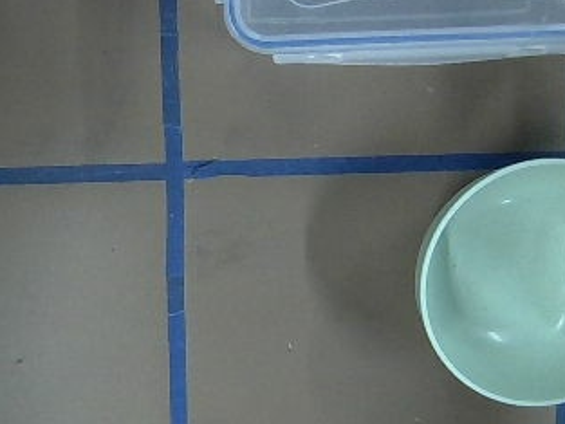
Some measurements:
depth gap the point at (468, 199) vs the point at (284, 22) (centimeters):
9.3
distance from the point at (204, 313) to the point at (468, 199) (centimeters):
16.4
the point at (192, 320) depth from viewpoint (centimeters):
48.9
